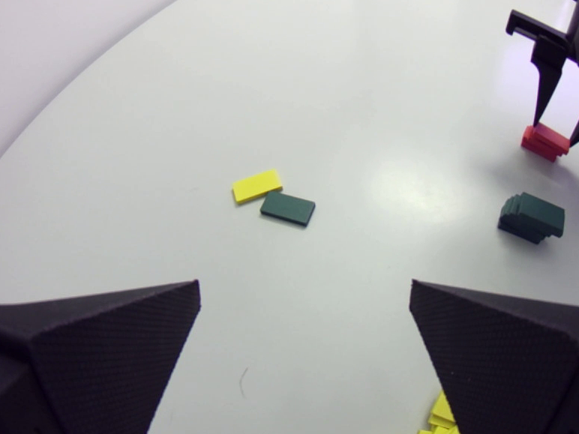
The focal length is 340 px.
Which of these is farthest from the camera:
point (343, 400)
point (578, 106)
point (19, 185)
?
point (19, 185)

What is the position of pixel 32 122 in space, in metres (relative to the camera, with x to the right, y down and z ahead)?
(-0.461, -0.161, 0.463)

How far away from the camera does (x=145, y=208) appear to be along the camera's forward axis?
31.4 centimetres

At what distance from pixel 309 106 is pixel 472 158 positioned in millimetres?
177

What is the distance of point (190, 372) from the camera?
0.749ft

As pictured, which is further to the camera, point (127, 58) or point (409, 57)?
point (127, 58)

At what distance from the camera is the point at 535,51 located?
20.3 centimetres

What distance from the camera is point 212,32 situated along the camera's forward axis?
0.484 meters

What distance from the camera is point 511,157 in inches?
10.98

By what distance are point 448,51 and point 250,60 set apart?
266 millimetres

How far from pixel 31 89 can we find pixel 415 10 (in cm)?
69.0

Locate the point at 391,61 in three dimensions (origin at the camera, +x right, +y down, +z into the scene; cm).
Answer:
(12.5, -19.1, 37.7)

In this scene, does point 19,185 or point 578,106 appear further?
point 19,185

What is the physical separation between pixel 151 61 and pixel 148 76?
4.6cm

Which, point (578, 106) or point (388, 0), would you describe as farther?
point (388, 0)

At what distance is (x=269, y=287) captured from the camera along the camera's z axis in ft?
0.837

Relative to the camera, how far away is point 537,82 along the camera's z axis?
32.9 cm

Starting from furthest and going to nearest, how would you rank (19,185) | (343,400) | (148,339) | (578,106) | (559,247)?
(19,185) → (578,106) → (559,247) → (343,400) → (148,339)

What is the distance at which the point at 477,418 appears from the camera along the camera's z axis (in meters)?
0.065

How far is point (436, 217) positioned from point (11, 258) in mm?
468

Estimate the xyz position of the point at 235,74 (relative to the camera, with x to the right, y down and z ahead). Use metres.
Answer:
(-0.070, -0.181, 0.405)

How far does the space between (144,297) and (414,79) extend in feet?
1.234

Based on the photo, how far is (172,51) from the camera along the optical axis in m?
0.473
